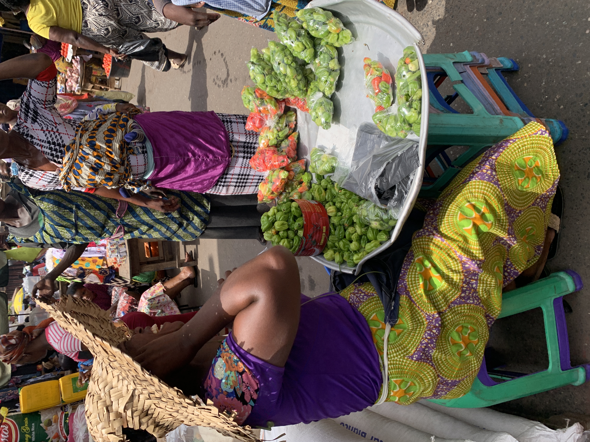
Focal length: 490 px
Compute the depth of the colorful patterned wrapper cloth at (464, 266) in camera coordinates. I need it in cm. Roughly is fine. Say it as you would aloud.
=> one hundred twenty-eight centimetres
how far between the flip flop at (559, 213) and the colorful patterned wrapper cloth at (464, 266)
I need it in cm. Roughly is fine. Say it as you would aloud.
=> fifty-one centimetres
